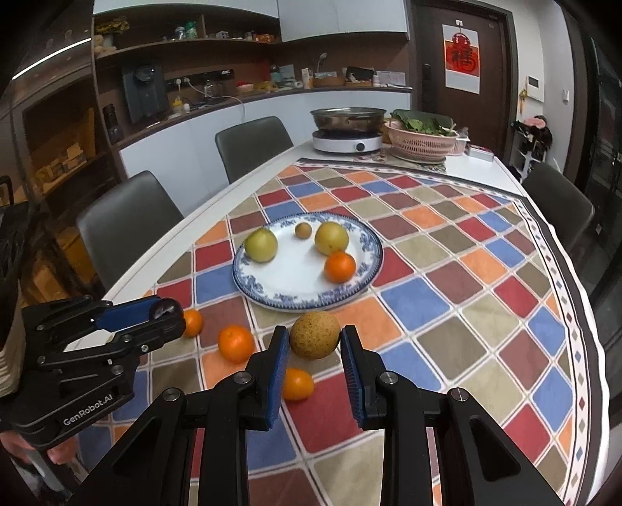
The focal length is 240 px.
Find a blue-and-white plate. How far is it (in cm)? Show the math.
Position in the image: (292, 281)
Endpoints: (232, 270), (382, 253)
Apparent span = √((382 − 232)² + (270 − 253)²) = 151 px
True span ≈ 21.3 cm
Depth = focal length × true span / apparent span = 240 × 21.3 / 151 = 33.9 cm
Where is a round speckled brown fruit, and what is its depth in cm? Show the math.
Position in the image: (314, 336)
Endpoints: (315, 311), (315, 359)
Apparent span = 359 − 311 = 48 px
True span ≈ 2.5 cm
Depth = focal length × true span / apparent span = 240 × 2.5 / 48 = 12.5 cm
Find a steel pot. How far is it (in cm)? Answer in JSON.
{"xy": [342, 118], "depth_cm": 63.5}
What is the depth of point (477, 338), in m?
0.223
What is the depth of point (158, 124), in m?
0.732
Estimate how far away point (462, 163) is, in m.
0.668
